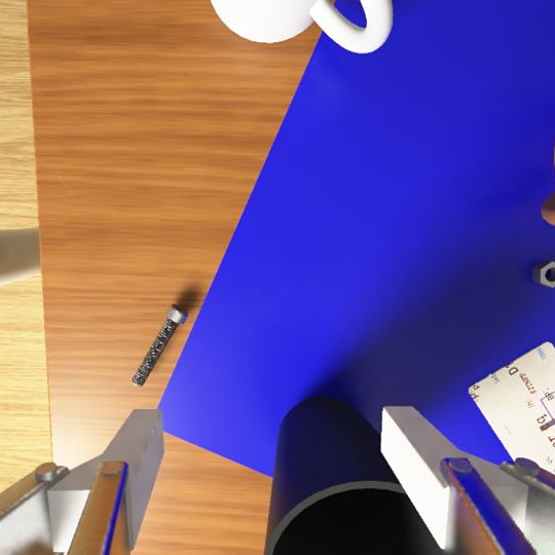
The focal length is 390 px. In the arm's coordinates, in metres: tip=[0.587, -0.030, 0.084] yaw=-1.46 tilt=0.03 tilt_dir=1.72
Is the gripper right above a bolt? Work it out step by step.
Bolt: pixel (160, 342)
Spot straight below the gripper: (262, 328)
Offset right in the image ≈ -0.060 m
Offset up in the image ≈ -0.006 m
Image right, in the arm's axes = (cos(yaw), sin(yaw)) = (cos(-1.46), sin(-1.46)) = (0.111, -0.994)
Image up, in the arm's axes = (-sin(yaw), cos(yaw)) = (0.994, 0.111)
Move = offset right × image right + offset up × image up = -0.060 × (0.111, -0.994) + (-0.006) × (0.994, 0.111) = (-0.013, 0.059) m
Goal = tip + move = (0.587, -0.030) + (-0.013, 0.059) = (0.574, 0.029) m
Distance to move = √((-0.013)² + 0.059²) = 0.060 m
Lined up (within 0.02 m)? 0.060 ≥ 0.02, so no
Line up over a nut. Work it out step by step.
Nut: pixel (554, 275)
Spot straight below the gripper: (262, 328)
Offset right in the image ≈ 0.163 m
Offset up in the image ≈ 0.031 m
Image right, in the arm's axes = (cos(yaw), sin(yaw)) = (cos(-1.46), sin(-1.46)) = (0.111, -0.994)
Image up, in the arm's axes = (-sin(yaw), cos(yaw)) = (0.994, 0.111)
Move = offset right × image right + offset up × image up = 0.163 × (0.111, -0.994) + 0.031 × (0.994, 0.111) = (0.049, -0.159) m
Goal = tip + move = (0.587, -0.030) + (0.049, -0.159) = (0.636, -0.189) m
Distance to move = √(0.049² + (-0.159)²) = 0.166 m
Already lined up (within 0.02 m)? 0.166 ≥ 0.02, so no
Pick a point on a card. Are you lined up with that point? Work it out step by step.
Card: pixel (542, 413)
Spot straight below the gripper: (262, 328)
Offset right in the image ≈ 0.167 m
Offset up in the image ≈ -0.054 m
Image right, in the arm's axes = (cos(yaw), sin(yaw)) = (cos(-1.46), sin(-1.46)) = (0.111, -0.994)
Image up, in the arm's axes = (-sin(yaw), cos(yaw)) = (0.994, 0.111)
Move = offset right × image right + offset up × image up = 0.167 × (0.111, -0.994) + (-0.054) × (0.994, 0.111) = (-0.035, -0.172) m
Goal = tip + move = (0.587, -0.030) + (-0.035, -0.172) = (0.552, -0.202) m
Distance to move = √((-0.035)² + (-0.172)²) = 0.176 m
Lined up (within 0.02 m)? 0.176 ≥ 0.02, so no
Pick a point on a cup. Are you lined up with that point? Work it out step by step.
Cup: pixel (334, 464)
Spot straight below the gripper: (262, 328)
Offset right in the image ≈ 0.027 m
Offset up in the image ≈ -0.035 m
Image right, in the arm's axes = (cos(yaw), sin(yaw)) = (cos(-1.46), sin(-1.46)) = (0.111, -0.994)
Image up, in the arm's axes = (-sin(yaw), cos(yaw)) = (0.994, 0.111)
Move = offset right × image right + offset up × image up = 0.027 × (0.111, -0.994) + (-0.035) × (0.994, 0.111) = (-0.032, -0.031) m
Goal = tip + move = (0.587, -0.030) + (-0.032, -0.031) = (0.555, -0.061) m
Distance to move = √((-0.032)² + (-0.031)²) = 0.045 m
Lined up (within 0.02 m)? 0.045 ≥ 0.02, so no
